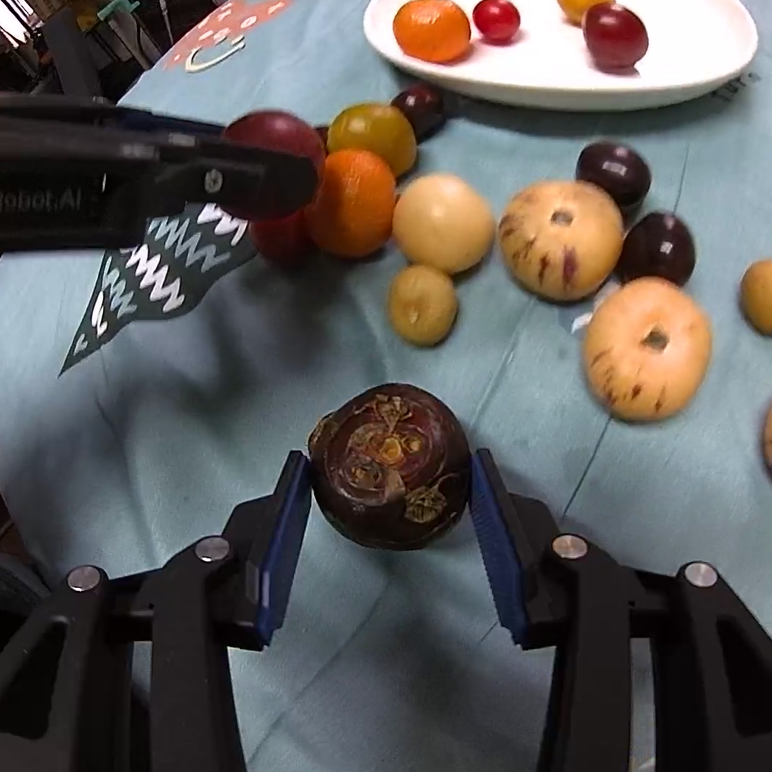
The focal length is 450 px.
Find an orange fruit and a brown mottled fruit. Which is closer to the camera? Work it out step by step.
Orange fruit: at (351, 213), depth ≈ 16.8 cm
Brown mottled fruit: at (392, 463), depth ≈ 11.4 cm
Depths: 11.4 < 16.8
Answer: brown mottled fruit
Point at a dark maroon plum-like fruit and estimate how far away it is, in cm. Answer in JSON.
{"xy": [658, 247], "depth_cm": 13.4}
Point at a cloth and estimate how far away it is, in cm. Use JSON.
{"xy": [134, 403], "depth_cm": 19.7}
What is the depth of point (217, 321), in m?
0.200
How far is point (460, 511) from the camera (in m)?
0.118
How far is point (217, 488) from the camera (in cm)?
16.6
